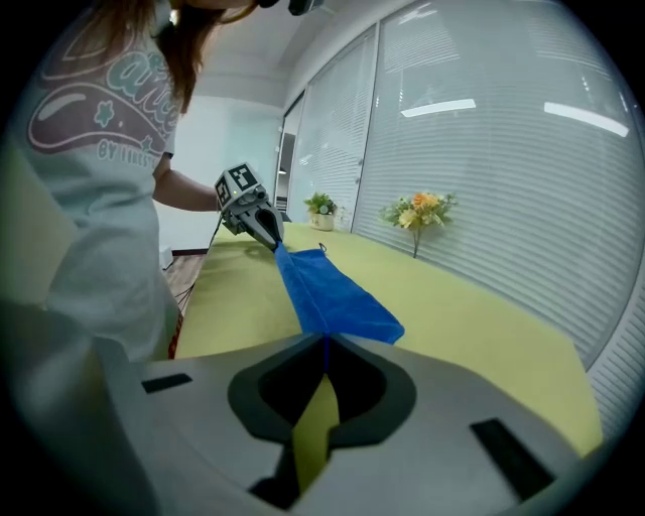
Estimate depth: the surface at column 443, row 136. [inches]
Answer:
It's roughly 14.0 in from the lens.
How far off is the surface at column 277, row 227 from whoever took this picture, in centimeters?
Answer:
Looks like 34.1 cm.
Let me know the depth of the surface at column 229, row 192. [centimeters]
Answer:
About 25.7 cm from the camera.
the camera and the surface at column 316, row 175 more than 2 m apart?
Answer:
no
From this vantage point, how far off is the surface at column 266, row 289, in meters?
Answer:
Around 0.212 m.
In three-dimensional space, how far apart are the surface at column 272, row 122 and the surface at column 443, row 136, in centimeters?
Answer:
approx 257.6 cm
